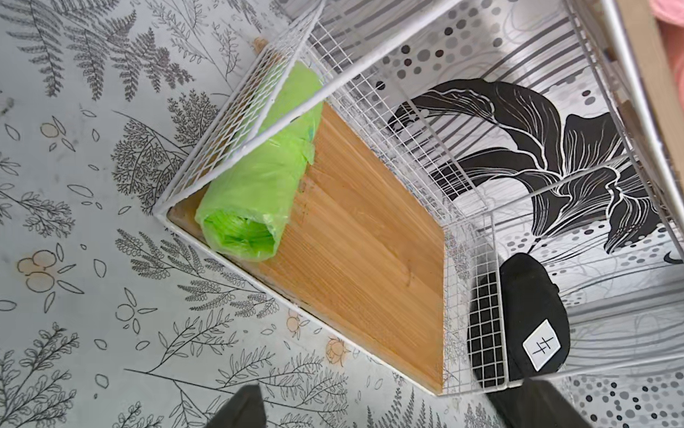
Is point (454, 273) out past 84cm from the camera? No
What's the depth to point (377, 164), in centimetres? 41.5cm
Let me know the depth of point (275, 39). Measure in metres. 0.368m
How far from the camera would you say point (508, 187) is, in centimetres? 56.2cm
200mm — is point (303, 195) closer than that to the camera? No
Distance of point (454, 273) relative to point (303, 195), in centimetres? 27.8cm
